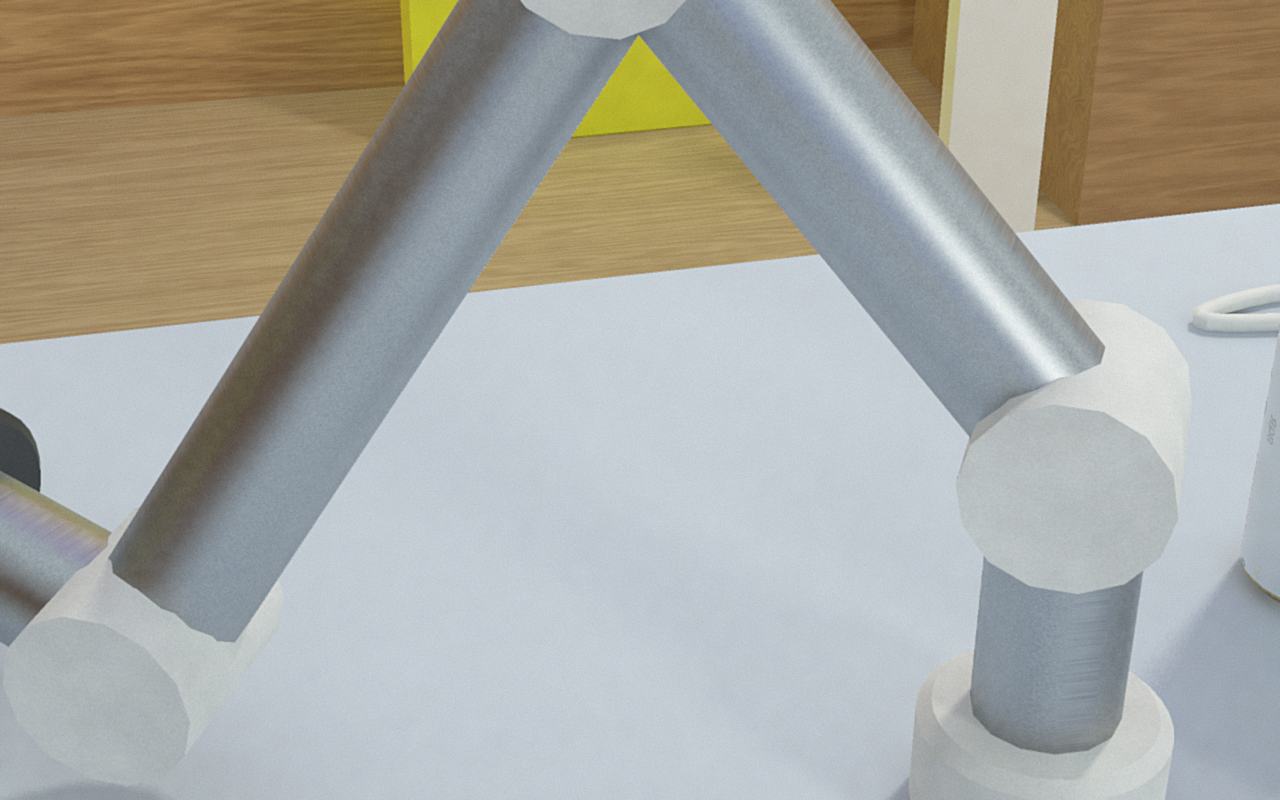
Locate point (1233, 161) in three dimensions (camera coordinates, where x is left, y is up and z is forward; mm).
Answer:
(-752, 302, 2675)

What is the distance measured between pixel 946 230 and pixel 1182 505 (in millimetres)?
262

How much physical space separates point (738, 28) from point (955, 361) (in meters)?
0.094

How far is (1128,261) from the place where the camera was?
34.49 inches

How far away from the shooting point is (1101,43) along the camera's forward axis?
2.545 meters

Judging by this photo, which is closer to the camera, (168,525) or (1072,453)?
(1072,453)

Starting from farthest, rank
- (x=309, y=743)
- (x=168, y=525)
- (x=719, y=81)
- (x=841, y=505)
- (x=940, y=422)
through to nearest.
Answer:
(x=940, y=422), (x=841, y=505), (x=309, y=743), (x=168, y=525), (x=719, y=81)

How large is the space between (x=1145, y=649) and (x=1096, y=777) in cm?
11.4

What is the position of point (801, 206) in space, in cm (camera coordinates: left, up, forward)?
(-3.8, 4.5, 49.1)

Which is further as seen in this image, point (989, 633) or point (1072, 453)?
point (989, 633)

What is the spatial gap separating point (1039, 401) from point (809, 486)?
237mm

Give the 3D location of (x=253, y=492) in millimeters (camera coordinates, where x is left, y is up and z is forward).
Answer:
(95, -23, 517)

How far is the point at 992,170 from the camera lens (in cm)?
253.1

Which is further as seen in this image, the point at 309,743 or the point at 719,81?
the point at 309,743

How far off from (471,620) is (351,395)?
16.1 cm

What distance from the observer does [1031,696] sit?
1.761ft

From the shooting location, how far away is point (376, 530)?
0.698 meters

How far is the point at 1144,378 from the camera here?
50.5cm

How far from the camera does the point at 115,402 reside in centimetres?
77.1

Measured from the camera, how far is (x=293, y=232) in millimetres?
2648

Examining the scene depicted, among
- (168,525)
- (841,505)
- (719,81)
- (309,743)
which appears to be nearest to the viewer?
(719,81)

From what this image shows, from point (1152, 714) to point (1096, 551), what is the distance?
7.9 cm

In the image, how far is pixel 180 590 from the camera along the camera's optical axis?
1.726 ft
